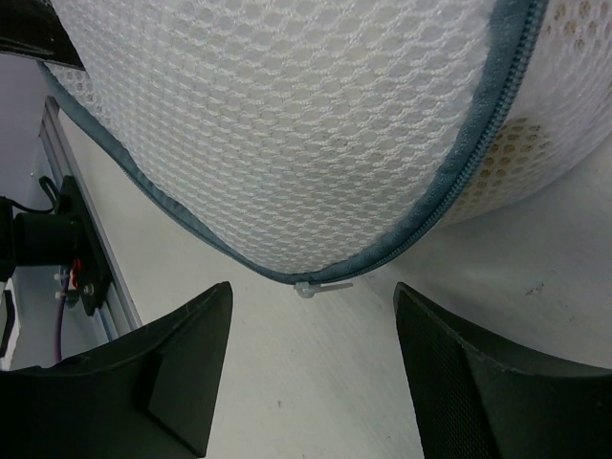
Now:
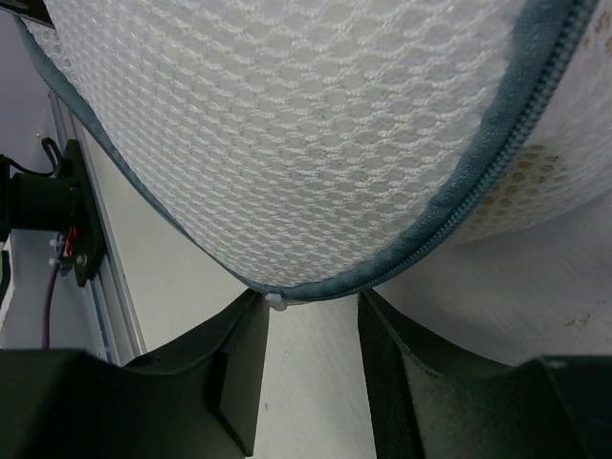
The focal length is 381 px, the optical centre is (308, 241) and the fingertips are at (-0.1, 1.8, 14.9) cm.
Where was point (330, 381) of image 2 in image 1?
[335, 373]
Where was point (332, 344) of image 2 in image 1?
[333, 338]
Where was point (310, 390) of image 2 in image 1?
[318, 383]
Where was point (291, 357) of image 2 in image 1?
[297, 355]
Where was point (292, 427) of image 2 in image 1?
[305, 421]
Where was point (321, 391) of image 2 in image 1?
[329, 383]
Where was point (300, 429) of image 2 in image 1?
[313, 422]
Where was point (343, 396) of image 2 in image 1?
[349, 384]
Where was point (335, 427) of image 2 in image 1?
[344, 415]
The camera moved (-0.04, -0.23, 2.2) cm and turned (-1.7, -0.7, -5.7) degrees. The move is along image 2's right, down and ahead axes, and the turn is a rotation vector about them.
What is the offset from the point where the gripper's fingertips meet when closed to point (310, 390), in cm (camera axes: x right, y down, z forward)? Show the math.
In image 1: (318, 383)
Lens distortion: small
With the camera's turn undone = (318, 383) rotated by (1.7, 0.7, 5.7) degrees = (309, 371)
Parallax in y = 371 - 390 = -19 px
Pixels from centre = 371 - 241 = 130 px
Depth = (focal length * move down - pixels from centre * move ahead) / parallax = (381 * (-0.23) - 130 * 2.2) / (-19) = (-87.63 - 286) / (-19) = -373.63 / (-19) = 19.7 cm
Right of the camera = (x - centre x) * depth / focal length = (310 - 308) * 19.7 / 381 = 0.1 cm
Down from the camera = (y - centre y) * depth / focal length = (390 - 241) * 19.7 / 381 = 7.7 cm
From the fingertips = (right, down, depth) - fingertips = (0.1, 7.7, 19.7) - (-0.1, 1.8, 14.9) = (0.2, 5.9, 4.8) cm
Between the fingers? no
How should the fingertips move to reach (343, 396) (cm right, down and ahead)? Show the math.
In image 1: (349, 384)
Lens distortion: small
With the camera's turn undone = (349, 384) rotated by (1.7, 0.7, 5.7) degrees = (340, 375)
Parallax in y = 375 - 396 = -21 px
Pixels from centre = 375 - 241 = 134 px
Depth = (focal length * move down - pixels from centre * move ahead) / parallax = (381 * (-0.23) - 134 * 2.2) / (-21) = (-87.63 - 294.8) / (-21) = -382.43 / (-21) = 18.2 cm
Right of the camera = (x - centre x) * depth / focal length = (343 - 308) * 18.2 / 381 = 1.7 cm
Down from the camera = (y - centre y) * depth / focal length = (396 - 241) * 18.2 / 381 = 7.4 cm
From the fingertips = (right, down, depth) - fingertips = (1.7, 7.4, 18.2) - (-0.1, 1.8, 14.9) = (1.8, 5.6, 3.3) cm
Between the fingers? no
